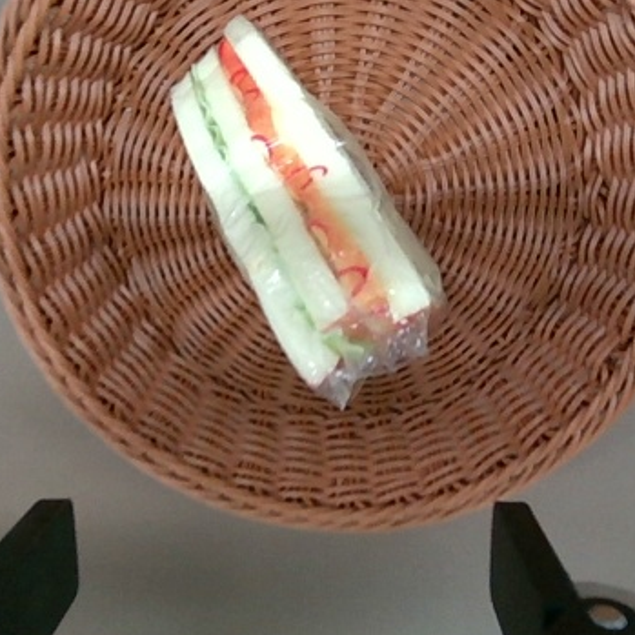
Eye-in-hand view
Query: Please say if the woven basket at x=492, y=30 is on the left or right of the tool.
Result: Hmm, right.
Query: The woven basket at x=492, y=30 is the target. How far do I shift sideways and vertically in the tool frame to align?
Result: Move 3.0 inches to the right and 5.4 inches up.
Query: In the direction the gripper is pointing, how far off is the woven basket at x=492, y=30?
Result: 6.2 inches from the fingertips.
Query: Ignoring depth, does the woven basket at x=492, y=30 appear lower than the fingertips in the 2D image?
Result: No.
